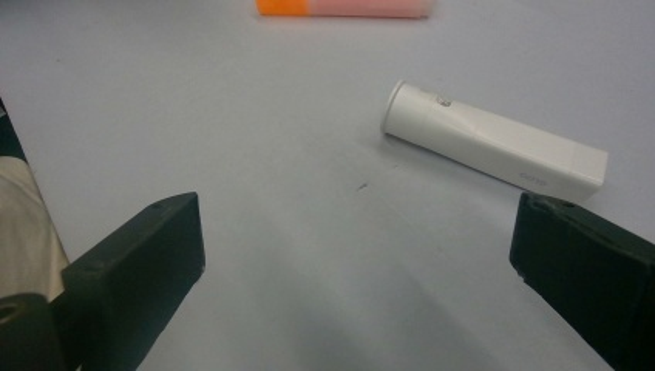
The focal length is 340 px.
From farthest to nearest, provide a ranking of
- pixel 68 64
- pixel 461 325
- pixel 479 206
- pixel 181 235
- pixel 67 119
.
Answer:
pixel 68 64, pixel 67 119, pixel 479 206, pixel 461 325, pixel 181 235

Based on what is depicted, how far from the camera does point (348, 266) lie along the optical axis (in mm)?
135

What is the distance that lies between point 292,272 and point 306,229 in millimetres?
20

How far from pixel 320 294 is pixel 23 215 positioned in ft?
0.48

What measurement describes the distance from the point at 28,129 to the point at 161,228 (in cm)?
18.2

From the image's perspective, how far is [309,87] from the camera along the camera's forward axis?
0.19 m

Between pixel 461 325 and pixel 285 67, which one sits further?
pixel 285 67

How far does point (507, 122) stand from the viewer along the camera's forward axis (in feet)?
0.46

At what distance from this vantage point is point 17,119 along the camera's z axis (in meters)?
0.19

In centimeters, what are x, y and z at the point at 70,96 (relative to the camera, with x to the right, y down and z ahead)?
(-15.4, -5.4, 20.0)

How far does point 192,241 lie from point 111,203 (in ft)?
0.33

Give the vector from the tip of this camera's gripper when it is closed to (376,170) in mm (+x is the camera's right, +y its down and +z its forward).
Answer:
(14, -15, 45)

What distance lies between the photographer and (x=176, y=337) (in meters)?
0.12

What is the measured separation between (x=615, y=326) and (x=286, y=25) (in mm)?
225

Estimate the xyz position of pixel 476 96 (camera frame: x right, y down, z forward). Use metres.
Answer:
(0.080, -0.048, 0.178)

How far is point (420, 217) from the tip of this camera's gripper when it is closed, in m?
0.04

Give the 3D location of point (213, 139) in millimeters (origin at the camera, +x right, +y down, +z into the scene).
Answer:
(-59, -24, 175)

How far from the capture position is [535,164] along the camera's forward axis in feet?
0.43

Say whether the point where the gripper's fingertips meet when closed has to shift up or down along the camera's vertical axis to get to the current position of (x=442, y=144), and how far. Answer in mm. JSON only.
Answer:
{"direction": "up", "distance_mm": 26}

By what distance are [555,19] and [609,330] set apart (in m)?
0.21

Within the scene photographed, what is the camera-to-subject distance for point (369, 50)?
0.670 feet

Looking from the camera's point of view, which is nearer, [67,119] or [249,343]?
[249,343]

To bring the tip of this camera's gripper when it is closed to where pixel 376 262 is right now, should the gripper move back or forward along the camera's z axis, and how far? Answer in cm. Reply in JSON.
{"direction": "forward", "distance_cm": 2.3}

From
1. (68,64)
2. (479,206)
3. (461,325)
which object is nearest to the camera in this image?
(461,325)

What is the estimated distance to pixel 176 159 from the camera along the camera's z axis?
170 mm

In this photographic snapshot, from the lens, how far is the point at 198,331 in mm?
125

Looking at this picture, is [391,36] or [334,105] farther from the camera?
[391,36]
